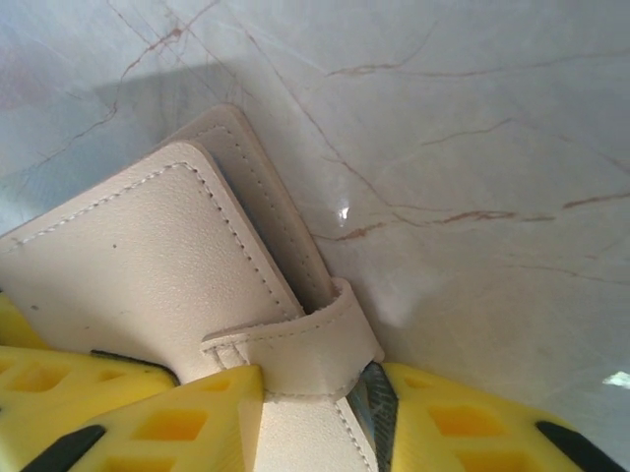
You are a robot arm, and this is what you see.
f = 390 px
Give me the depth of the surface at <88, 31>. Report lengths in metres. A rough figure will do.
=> About 0.09m.
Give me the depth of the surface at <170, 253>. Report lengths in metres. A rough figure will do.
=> About 0.08m.
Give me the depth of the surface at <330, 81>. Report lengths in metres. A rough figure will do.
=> About 0.06m.
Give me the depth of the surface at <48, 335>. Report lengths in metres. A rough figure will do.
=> About 0.11m.
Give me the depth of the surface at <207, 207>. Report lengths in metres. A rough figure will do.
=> About 0.08m.
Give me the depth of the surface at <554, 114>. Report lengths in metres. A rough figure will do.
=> About 0.05m.
